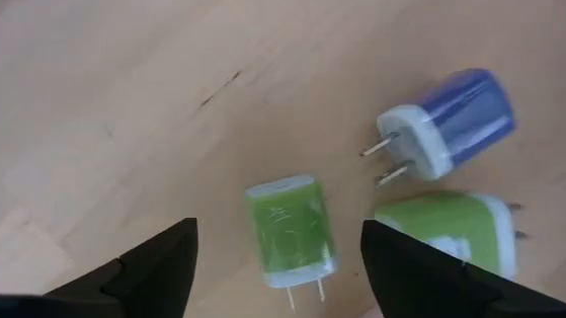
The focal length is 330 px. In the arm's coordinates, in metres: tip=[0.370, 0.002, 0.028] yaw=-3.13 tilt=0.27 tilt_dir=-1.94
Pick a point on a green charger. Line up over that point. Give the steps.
Green charger: at (290, 231)
Spot straight below the gripper: (268, 219)
Gap right in the picture ≈ 0.008 m
Gap up in the picture ≈ -0.004 m
Picture right, in the arm's axes = (cos(yaw), sin(yaw)) = (cos(-3.13), sin(-3.13)) = (-1.000, -0.012)
Picture up, in the arm's axes = (-sin(yaw), cos(yaw)) = (0.012, -1.000)
Move = gap right × picture right + gap up × picture up = 0.008 × (-1.000, -0.012) + (-0.004) × (0.012, -1.000) = (-0.008, 0.004) m
Target = tip + move = (0.370, 0.002) + (-0.008, 0.004) = (0.362, 0.006) m
Length of the move = √((-0.008)² + 0.004²) = 0.009 m
Lined up before moving (within 0.02 m)? 0.009 < 0.02, so yes
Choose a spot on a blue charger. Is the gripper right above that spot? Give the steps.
Blue charger: at (448, 122)
Spot straight below the gripper: (268, 219)
Gap right in the picture ≈ 0.058 m
Gap up in the picture ≈ 0.036 m
Picture right, in the arm's axes = (cos(yaw), sin(yaw)) = (cos(-3.13), sin(-3.13)) = (-1.000, -0.012)
Picture up, in the arm's axes = (-sin(yaw), cos(yaw)) = (0.012, -1.000)
Move = gap right × picture right + gap up × picture up = 0.058 × (-1.000, -0.012) + 0.036 × (0.012, -1.000) = (-0.058, -0.037) m
Target = tip + move = (0.370, 0.002) + (-0.058, -0.037) = (0.312, -0.035) m
Length of the move = √((-0.058)² + (-0.037)²) = 0.069 m
Lined up (within 0.02 m)? 0.069 ≥ 0.02, so no
